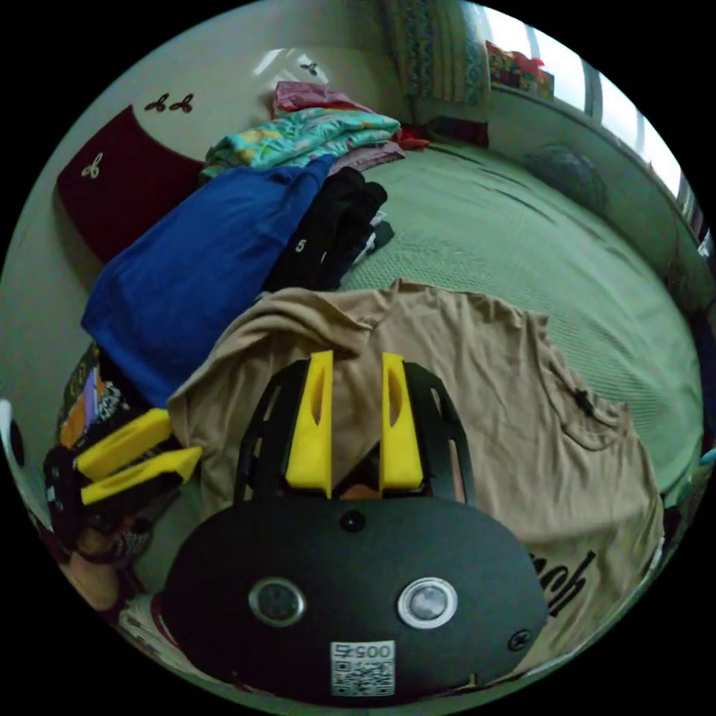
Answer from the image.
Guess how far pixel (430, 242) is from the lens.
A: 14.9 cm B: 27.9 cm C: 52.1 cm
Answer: B
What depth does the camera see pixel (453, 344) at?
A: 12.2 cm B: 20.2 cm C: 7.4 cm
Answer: B
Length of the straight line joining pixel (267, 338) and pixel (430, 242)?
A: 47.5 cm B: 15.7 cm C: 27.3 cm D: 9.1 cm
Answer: C
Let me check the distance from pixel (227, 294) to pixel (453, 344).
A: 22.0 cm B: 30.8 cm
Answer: A
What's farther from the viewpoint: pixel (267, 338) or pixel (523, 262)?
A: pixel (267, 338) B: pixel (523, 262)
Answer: B
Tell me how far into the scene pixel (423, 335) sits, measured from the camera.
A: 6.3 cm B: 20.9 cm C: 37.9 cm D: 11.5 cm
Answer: B
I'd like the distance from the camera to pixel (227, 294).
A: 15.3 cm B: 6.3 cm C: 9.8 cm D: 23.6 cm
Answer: A
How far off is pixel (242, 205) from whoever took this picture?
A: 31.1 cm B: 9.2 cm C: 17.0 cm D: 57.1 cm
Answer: C
